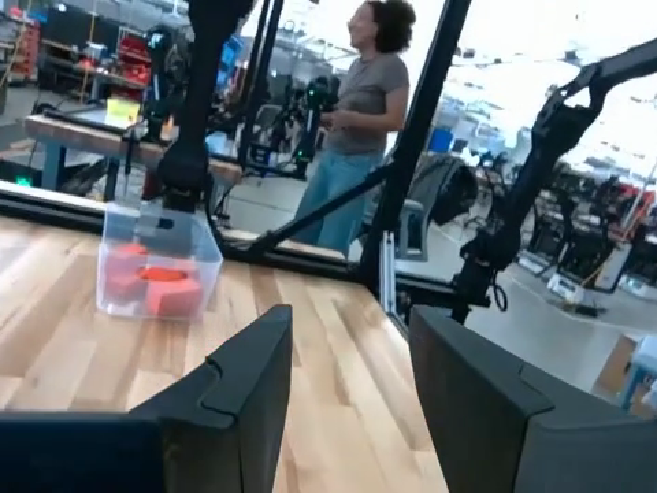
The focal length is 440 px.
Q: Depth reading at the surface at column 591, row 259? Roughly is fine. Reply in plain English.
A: 471 cm, roughly.
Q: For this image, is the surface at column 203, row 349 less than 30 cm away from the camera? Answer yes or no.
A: no
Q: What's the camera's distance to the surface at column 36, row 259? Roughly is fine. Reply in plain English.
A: Close to 57 cm.
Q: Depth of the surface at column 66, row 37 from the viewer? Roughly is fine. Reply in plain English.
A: The camera is 409 cm from the surface at column 66, row 37.
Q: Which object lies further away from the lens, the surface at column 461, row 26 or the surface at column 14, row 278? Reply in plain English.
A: The surface at column 461, row 26, it's more distant.
